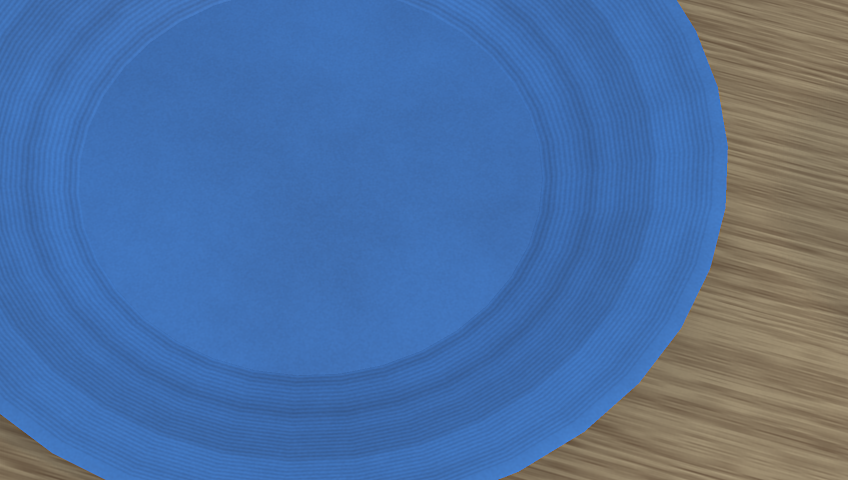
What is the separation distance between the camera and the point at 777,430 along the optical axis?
0.419 meters

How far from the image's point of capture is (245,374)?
417 millimetres

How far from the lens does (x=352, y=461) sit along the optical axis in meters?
0.395

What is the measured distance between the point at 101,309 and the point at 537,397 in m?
0.103

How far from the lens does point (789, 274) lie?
0.441m

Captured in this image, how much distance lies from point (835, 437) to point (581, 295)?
6.6 centimetres

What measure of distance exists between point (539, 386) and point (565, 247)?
42 mm

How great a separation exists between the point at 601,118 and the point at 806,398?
84 mm

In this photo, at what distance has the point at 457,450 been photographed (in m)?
0.395

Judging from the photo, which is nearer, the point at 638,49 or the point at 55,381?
the point at 55,381

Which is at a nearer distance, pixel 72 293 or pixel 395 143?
pixel 72 293

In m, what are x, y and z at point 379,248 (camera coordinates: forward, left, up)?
(0.436, 0.011, -0.002)

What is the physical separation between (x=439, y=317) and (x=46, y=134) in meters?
0.106

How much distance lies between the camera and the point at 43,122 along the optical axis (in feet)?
1.465

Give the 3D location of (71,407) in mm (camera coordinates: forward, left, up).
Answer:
(398, 76, -36)

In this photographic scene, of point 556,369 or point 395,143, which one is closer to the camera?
point 556,369

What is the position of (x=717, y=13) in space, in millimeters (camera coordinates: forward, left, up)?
(481, -77, 59)

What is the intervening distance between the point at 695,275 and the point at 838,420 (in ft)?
0.157

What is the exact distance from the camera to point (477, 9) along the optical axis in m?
0.470

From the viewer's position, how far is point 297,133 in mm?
452

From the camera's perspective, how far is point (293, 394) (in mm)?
413
